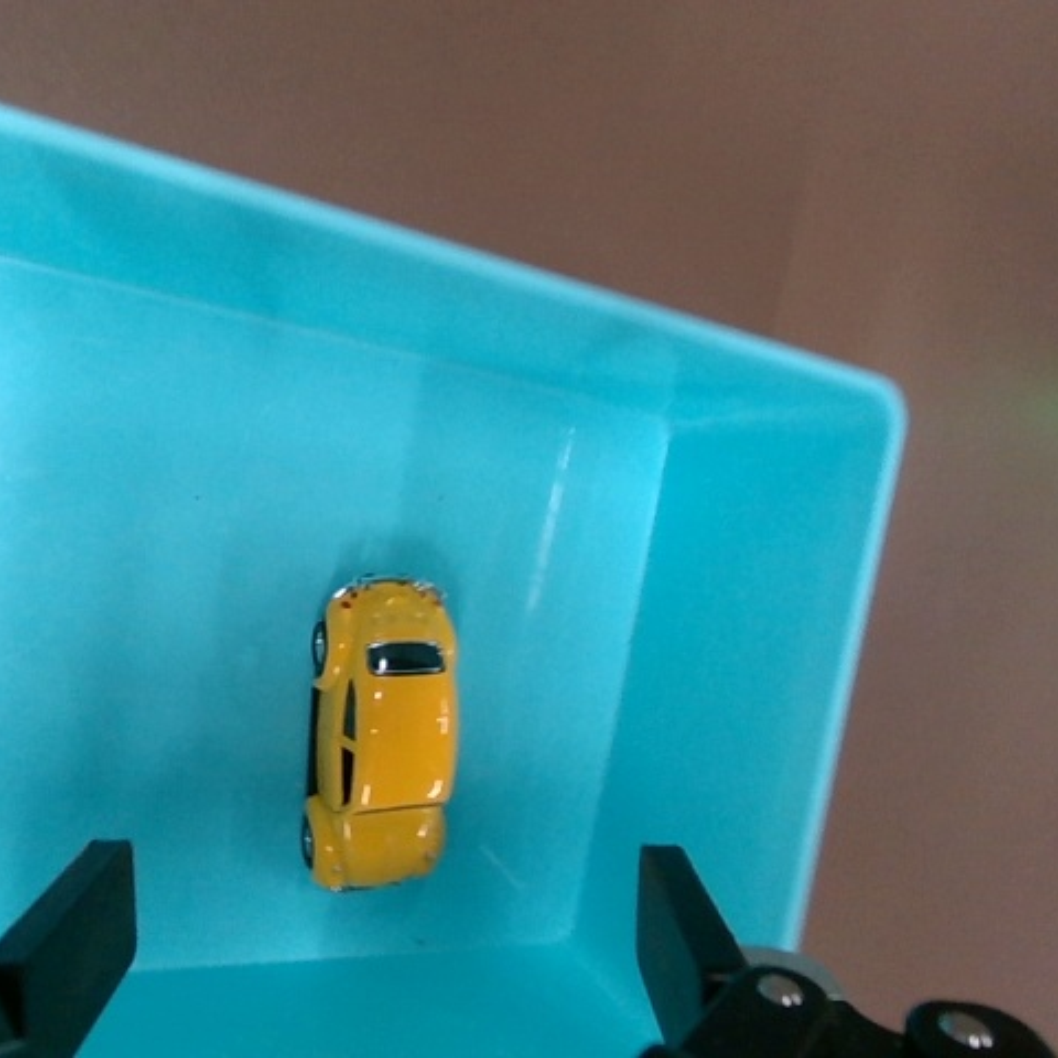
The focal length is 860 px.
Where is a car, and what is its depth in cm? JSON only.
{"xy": [384, 710], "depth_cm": 24.4}
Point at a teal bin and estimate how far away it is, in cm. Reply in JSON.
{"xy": [87, 402], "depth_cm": 23.8}
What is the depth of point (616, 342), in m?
0.23
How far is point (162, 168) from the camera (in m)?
0.17
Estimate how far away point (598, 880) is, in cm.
31.9
